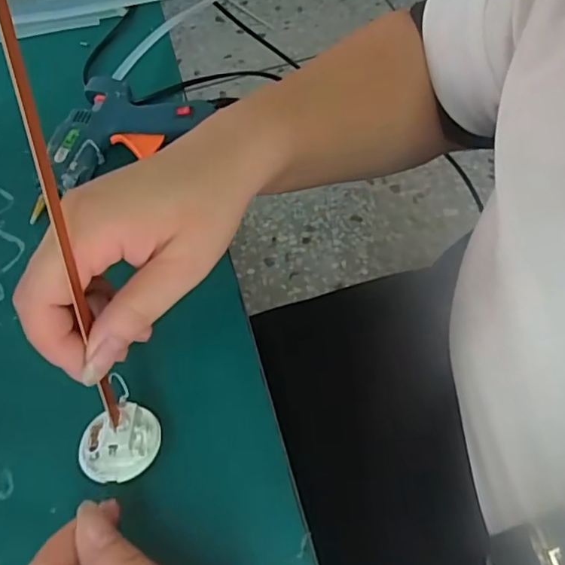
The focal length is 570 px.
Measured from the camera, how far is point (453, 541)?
0.646 metres

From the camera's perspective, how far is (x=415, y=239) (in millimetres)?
1207

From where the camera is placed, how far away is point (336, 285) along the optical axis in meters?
1.169

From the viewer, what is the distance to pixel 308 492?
2.149 ft

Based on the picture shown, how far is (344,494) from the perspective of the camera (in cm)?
65.7

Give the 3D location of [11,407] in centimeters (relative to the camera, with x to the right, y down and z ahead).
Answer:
(-16.2, 7.0, 35.5)

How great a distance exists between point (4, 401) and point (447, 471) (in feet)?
1.522

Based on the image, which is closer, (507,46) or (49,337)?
(49,337)

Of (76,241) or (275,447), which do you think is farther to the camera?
(275,447)

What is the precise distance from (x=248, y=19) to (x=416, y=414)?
1252mm

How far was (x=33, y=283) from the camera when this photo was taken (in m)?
0.227

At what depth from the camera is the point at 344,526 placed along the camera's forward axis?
0.649 metres

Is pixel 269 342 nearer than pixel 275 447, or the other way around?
pixel 275 447

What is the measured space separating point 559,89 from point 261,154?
0.442 feet

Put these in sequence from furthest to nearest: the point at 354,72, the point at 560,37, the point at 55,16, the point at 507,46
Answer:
1. the point at 55,16
2. the point at 354,72
3. the point at 507,46
4. the point at 560,37

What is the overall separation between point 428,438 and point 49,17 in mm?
578

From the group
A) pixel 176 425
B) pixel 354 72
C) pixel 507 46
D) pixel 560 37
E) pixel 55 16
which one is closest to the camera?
pixel 560 37

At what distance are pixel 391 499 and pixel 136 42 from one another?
52.4 centimetres

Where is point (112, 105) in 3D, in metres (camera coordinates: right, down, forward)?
(-0.134, -0.139, 0.421)

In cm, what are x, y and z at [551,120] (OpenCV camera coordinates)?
(10.3, -6.3, 21.6)

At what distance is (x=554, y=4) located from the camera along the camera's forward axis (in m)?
0.217

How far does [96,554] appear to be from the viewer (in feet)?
0.825

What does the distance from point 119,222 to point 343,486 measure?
0.499 metres
